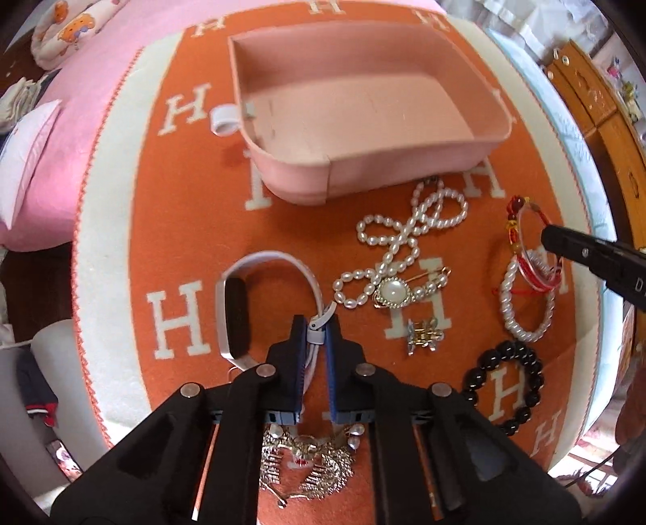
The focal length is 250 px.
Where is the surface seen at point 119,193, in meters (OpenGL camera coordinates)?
(-0.159, 0.049, -0.149)

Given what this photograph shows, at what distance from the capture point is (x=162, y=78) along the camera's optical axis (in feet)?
0.56

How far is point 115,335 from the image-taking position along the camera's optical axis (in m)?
0.13

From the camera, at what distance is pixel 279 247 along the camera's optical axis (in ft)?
0.47

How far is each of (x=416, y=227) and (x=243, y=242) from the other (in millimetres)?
105

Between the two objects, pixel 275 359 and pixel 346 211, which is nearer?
pixel 275 359

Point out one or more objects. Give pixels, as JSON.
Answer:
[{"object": "white watch band", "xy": [296, 265]}]

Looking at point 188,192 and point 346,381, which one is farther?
point 188,192

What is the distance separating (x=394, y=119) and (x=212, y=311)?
17.9cm

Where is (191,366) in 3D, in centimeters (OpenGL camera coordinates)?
(-7.9, -7.0, -13.0)

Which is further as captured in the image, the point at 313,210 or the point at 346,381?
the point at 313,210

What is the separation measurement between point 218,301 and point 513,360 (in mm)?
204

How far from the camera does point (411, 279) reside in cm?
13.9

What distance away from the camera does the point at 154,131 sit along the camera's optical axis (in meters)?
0.16

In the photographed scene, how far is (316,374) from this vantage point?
0.13 m

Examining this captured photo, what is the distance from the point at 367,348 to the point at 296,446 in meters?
0.08

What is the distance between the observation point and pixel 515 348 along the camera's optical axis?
0.12 m

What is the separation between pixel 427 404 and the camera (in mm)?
60
